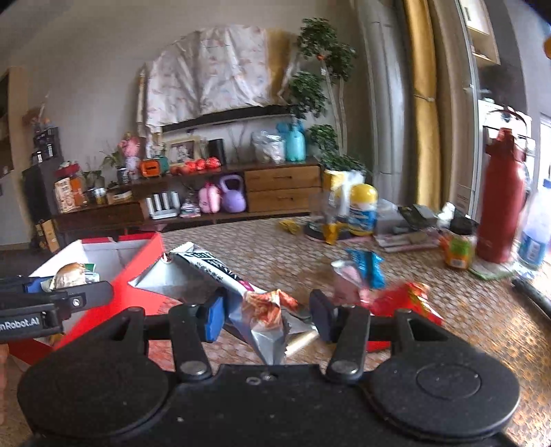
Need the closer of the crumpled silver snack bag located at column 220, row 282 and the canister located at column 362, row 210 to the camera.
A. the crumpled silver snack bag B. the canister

A. the crumpled silver snack bag

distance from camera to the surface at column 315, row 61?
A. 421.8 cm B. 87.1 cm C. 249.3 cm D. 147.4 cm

D. 147.4 cm

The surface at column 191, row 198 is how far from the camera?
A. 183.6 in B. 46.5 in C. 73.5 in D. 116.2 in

C. 73.5 in

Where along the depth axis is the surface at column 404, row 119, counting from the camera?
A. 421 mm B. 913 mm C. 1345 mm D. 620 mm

C. 1345 mm

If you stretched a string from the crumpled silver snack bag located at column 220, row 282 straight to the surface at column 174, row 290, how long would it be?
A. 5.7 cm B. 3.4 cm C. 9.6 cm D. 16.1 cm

B. 3.4 cm

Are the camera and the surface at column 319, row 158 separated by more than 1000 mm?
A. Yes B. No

A. Yes

